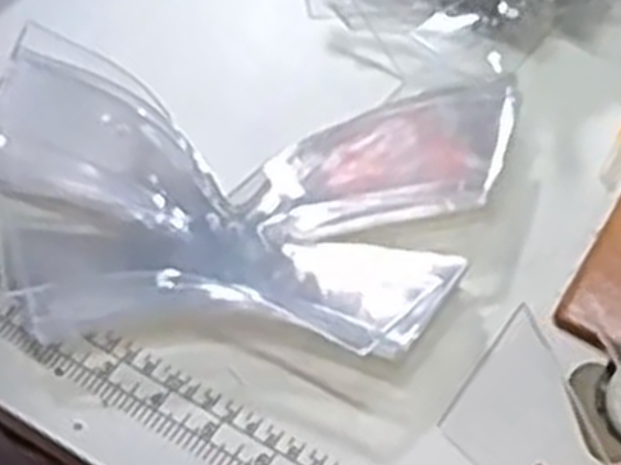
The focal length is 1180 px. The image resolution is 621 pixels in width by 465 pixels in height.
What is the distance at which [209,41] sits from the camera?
1.847 feet

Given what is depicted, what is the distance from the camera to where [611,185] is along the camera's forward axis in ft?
1.62

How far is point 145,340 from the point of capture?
0.48 metres

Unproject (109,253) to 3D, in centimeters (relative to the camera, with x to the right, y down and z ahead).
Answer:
(-8.1, 0.9, 48.5)

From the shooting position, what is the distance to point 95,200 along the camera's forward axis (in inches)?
19.46

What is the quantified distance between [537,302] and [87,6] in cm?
26.1

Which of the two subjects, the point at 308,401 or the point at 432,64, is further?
the point at 432,64

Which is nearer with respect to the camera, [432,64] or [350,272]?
[350,272]

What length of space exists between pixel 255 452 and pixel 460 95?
175 millimetres

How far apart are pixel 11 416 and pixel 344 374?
13.4 cm

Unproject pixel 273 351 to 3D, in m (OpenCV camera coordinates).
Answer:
(-0.015, 0.048, 0.472)

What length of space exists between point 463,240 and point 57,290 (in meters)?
0.17

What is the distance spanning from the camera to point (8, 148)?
51.4cm

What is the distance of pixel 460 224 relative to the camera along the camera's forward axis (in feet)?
1.61

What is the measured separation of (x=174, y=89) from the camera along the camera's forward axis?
549 millimetres

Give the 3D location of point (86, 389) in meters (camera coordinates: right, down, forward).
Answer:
(-0.089, 0.063, 0.474)

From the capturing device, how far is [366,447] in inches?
17.63

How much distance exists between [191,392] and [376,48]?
0.18 m

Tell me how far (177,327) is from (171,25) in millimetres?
163

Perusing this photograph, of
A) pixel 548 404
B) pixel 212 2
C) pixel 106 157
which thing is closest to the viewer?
pixel 548 404

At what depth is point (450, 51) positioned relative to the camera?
0.54m

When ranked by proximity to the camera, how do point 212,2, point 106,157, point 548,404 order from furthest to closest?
1. point 212,2
2. point 106,157
3. point 548,404
